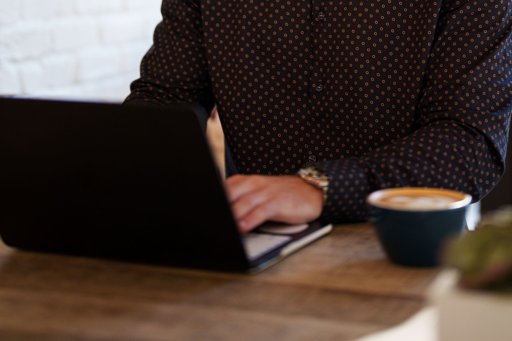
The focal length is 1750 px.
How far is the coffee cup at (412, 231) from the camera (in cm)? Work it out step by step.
Endpoints: (367, 200), (471, 200)
Actual size ≈ 10.6 cm
Size in pixels = 471 - 367 = 104 px
Distance from the camera = focal length · actual size / size in pixels = 1750 · 10.6 / 104 = 178.4 cm
